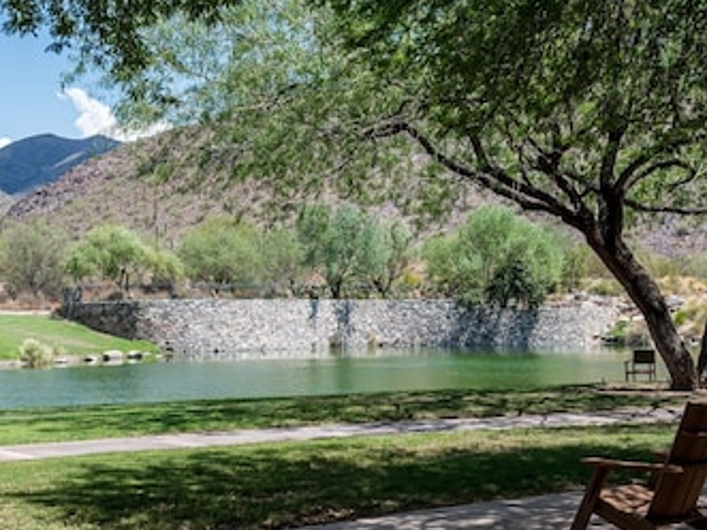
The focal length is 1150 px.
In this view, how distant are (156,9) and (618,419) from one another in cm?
951

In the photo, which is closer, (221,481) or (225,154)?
(221,481)

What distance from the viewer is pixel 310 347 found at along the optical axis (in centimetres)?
7514

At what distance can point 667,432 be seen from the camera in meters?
14.2

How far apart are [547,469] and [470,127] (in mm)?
3567

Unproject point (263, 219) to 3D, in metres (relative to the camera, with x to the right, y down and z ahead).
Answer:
(-1.71, -0.88, 22.06)

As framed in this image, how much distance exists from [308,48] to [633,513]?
14916 mm

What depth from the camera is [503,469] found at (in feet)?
36.5

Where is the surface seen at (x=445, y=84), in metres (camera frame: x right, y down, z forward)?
(0.94, -1.85, 11.78)

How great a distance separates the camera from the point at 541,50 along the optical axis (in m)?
10.7

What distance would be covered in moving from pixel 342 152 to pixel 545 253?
5985cm

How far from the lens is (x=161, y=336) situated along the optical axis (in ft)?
243

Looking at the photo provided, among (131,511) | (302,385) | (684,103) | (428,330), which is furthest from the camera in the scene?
(428,330)

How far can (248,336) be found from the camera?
75341mm

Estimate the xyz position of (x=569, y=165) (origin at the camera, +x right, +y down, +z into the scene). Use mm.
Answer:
(4132, -1901, 21899)

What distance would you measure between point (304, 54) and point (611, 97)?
8906 mm

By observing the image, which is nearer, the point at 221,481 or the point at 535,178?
the point at 221,481

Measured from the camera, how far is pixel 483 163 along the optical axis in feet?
69.9

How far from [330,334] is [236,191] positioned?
5186cm

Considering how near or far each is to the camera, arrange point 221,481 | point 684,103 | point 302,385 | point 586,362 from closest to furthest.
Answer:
point 221,481 → point 684,103 → point 302,385 → point 586,362

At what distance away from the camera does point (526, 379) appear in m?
37.1

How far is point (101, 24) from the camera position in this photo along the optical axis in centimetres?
1061

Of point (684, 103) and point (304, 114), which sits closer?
point (684, 103)
